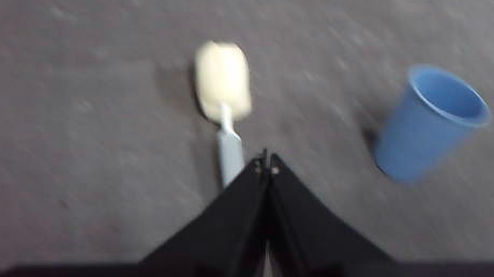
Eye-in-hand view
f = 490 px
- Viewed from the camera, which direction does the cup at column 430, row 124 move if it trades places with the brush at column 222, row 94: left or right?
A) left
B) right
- A) left
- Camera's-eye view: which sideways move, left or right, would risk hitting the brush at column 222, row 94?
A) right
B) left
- B) left
